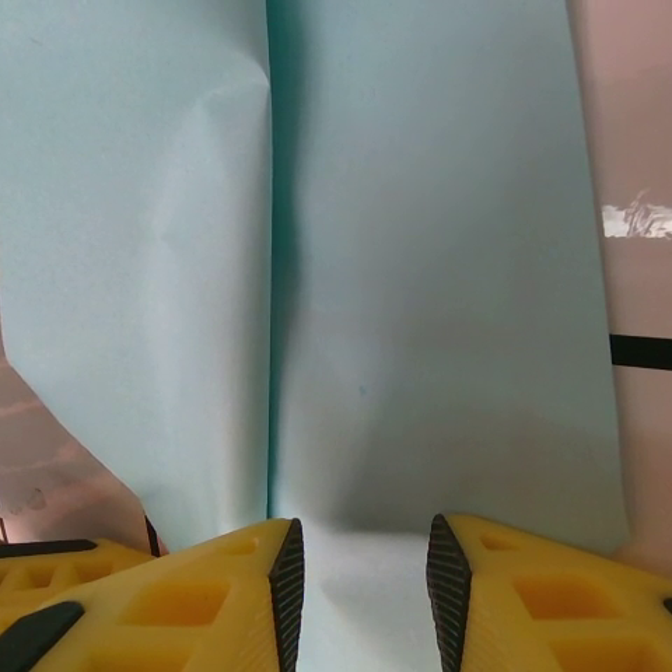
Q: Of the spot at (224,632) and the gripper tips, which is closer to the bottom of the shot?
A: The spot at (224,632).
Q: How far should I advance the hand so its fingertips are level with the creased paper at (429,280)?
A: 1.0 cm.
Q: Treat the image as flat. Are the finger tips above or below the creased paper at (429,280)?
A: Below.
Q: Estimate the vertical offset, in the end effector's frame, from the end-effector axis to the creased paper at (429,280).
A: Up: 4.3 cm.
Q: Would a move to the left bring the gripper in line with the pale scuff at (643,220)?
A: No.
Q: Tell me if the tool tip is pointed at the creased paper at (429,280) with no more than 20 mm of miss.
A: No.
